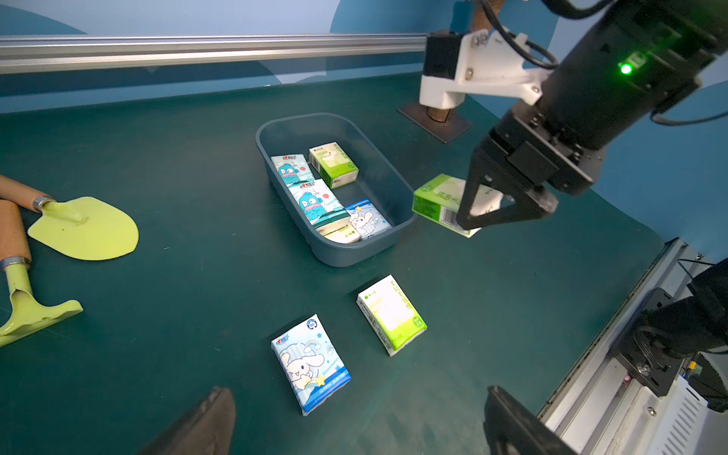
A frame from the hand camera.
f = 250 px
camera depth of the lime green pack @ (333, 163) (centimeters): 40.0
farther item, point (224, 196) vs point (418, 367): point (224, 196)
distance from camera to point (308, 187) (centimeters): 33.9
the grey-blue storage box @ (355, 256) ↔ the blue cartoon pack @ (315, 200) distance (centimeters): 8.7
the lime green pack @ (333, 163) → point (308, 187) length (centimeters): 8.3
the grey-blue storage box @ (355, 256) depth (from camera) (centimeters): 31.4
depth to the blue cartoon pack @ (315, 200) (centimeters): 33.2
point (610, 14) camera depth (centimeters): 13.4
